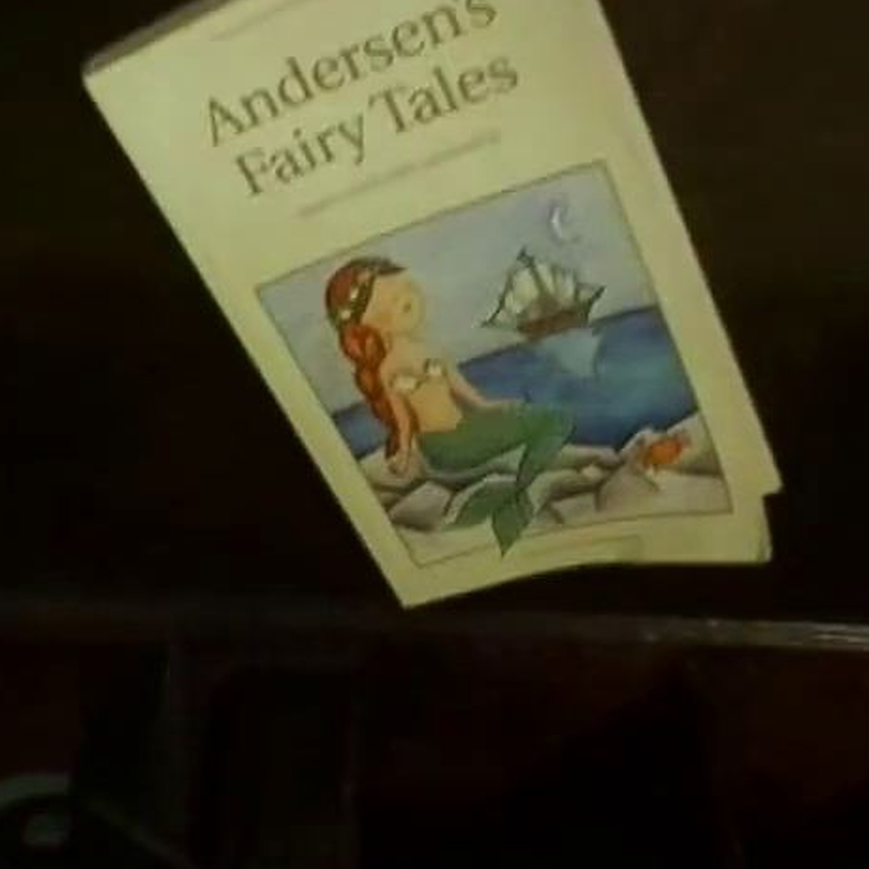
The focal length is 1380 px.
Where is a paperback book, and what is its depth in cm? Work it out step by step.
Location: (443, 247)
Edges: (271, 391), (667, 179)
Size in pixels = √((667 − 271)² + (391 − 179)²) = 449 px
Physical size ≈ 12.6 cm
Depth = focal length × physical size ÷ size in pixels = 1380 × 12.6 ÷ 449 = 38.7 cm
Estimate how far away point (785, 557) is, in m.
0.460
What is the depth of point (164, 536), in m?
0.470
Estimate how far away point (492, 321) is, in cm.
38.7
